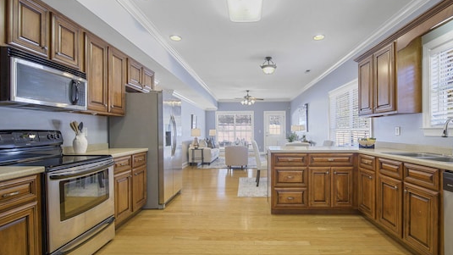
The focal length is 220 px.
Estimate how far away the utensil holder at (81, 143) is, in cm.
249.2
